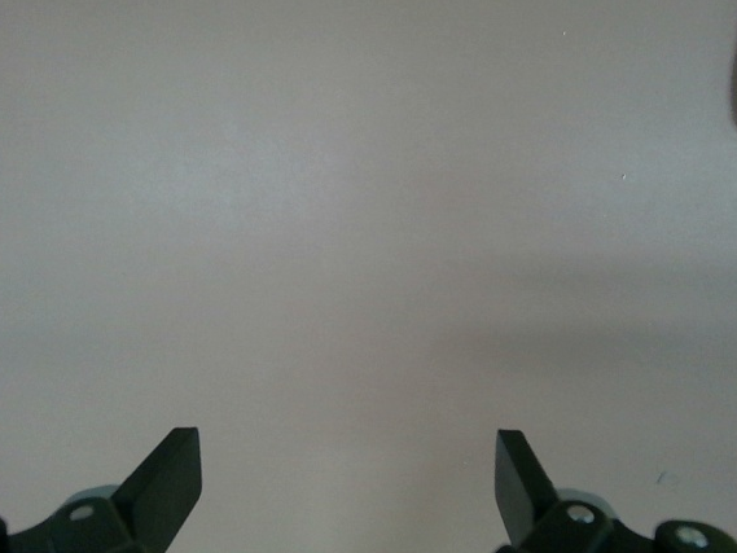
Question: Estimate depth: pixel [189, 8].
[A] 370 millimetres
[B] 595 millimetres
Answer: B

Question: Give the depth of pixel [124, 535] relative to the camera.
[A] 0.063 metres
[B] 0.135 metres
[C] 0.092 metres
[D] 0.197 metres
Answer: C

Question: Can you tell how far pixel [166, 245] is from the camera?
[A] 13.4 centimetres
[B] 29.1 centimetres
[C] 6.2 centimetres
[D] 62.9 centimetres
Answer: D

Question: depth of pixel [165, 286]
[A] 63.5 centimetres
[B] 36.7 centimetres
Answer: A

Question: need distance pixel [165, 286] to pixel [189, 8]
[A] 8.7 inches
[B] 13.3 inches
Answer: B

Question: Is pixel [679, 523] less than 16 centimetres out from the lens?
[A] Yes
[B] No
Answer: A

